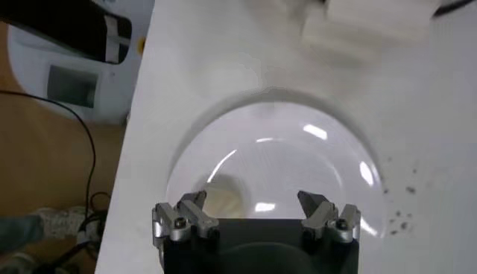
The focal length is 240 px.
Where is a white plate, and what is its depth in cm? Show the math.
Location: (276, 150)
Opposite edges: (194, 138), (384, 207)
Span in the image = √((384 − 194)² + (207 − 138)²) = 202 px
True span ≈ 29.6 cm
Depth = focal length × true span ÷ span in the image = 240 × 29.6 ÷ 202 = 35.2 cm
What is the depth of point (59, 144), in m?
1.091
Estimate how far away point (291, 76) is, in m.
0.374
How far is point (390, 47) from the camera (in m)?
0.380
